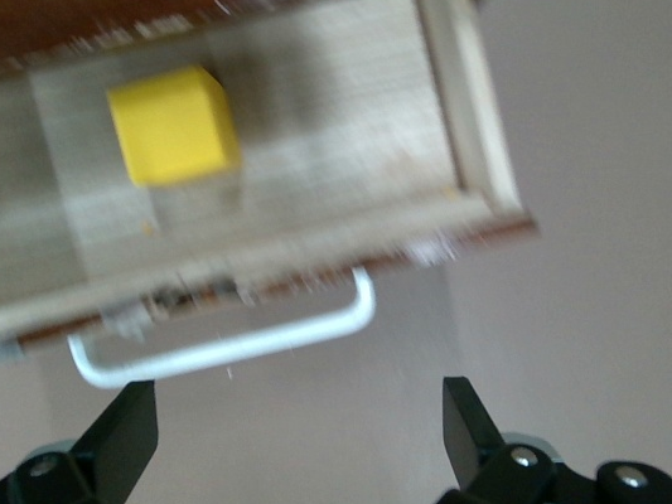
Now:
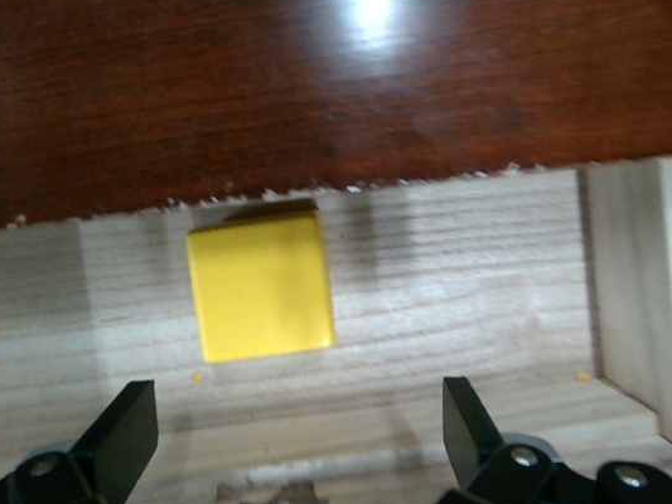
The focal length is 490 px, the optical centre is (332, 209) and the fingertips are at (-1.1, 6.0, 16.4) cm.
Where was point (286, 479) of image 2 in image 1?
[206, 271]
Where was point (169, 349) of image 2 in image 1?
[122, 211]
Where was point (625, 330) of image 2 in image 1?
[465, 141]
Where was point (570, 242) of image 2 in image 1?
[424, 88]
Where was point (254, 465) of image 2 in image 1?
[182, 263]
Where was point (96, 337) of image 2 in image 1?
[66, 208]
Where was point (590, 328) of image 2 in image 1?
[449, 152]
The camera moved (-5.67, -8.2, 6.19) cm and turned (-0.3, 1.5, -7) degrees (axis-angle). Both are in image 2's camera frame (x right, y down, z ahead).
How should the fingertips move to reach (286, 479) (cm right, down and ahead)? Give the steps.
Same point in image 1: (206, 271)
Lens distortion: small
With the camera's turn undone = (206, 271) rotated by (0.3, -1.5, 7) degrees = (186, 252)
Parallax in y = 252 − 479 = -227 px
Pixels from centre = 252 − 209 = 43 px
Depth = (focal length × move down − pixels from centre × move ahead) / parallax = (490 × (-8.2) − 43 × 6.19) / (-227) = (-4018 − 266.17) / (-227) = -4284.17 / (-227) = 18.9 cm
Right of the camera = (x − centre x) × depth / focal length = (286 − 332) × 18.9 / 490 = -1.8 cm
Down from the camera = (y − centre y) × depth / focal length = (479 − 209) × 18.9 / 490 = 10.4 cm
Offset = (right, down, depth) − fingertips = (-1.8, 10.4, 18.9) − (-1.1, 6.0, 16.4) = (-0.7, 4.4, 2.5) cm
Between the fingers? no
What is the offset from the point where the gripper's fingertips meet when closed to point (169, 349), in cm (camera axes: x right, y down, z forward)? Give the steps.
Same point in image 1: (122, 211)
Lens distortion: small
With the camera's turn undone = (122, 211) rotated by (0.3, -1.5, 7) degrees = (108, 182)
Parallax in y = 182 − 349 = -167 px
Pixels from centre = 182 − 209 = -27 px
Depth = (focal length × move down − pixels from centre × move ahead) / parallax = (490 × (-8.2) − (-27) × 6.19) / (-167) = (-4018 − (-167.13)) / (-167) = -3850.87 / (-167) = 23.1 cm
Right of the camera = (x − centre x) × depth / focal length = (169 − 332) × 23.1 / 490 = -7.7 cm
Down from the camera = (y − centre y) × depth / focal length = (349 − 209) × 23.1 / 490 = 6.6 cm
Offset = (right, down, depth) − fingertips = (-7.7, 6.6, 23.1) − (-1.1, 6.0, 16.4) = (-6.6, 0.6, 6.7) cm
Between the fingers? no
